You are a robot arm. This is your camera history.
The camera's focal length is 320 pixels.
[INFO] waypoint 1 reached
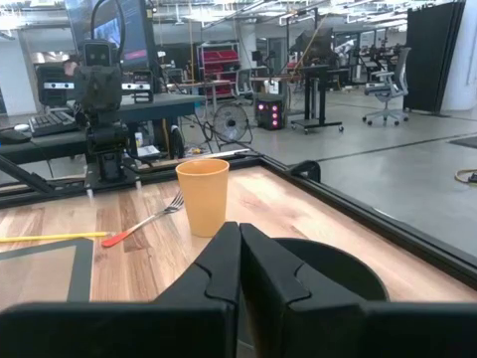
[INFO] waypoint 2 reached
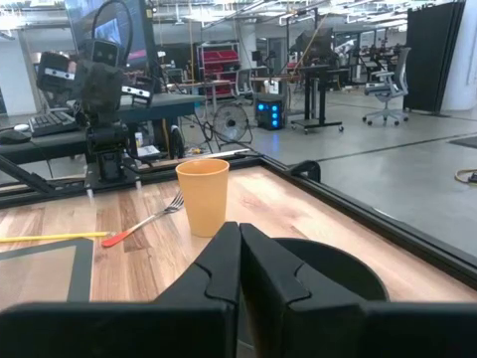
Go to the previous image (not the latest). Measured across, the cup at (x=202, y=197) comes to 0.07 m.
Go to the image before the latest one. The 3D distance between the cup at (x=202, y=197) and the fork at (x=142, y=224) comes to 0.15 m.
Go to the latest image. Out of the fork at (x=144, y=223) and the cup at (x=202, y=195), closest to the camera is the cup.
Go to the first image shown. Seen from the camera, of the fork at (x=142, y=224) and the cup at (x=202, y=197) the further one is the fork.
